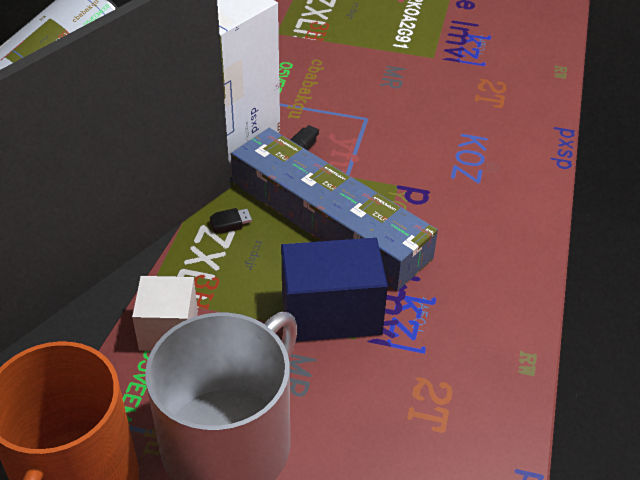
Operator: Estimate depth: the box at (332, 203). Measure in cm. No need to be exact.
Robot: 78 cm
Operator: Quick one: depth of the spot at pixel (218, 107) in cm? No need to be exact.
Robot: 77 cm
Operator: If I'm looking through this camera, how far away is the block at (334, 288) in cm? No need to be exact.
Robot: 68 cm
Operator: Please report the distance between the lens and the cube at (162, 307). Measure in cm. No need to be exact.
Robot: 69 cm
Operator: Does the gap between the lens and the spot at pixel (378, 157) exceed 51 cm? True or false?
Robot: True
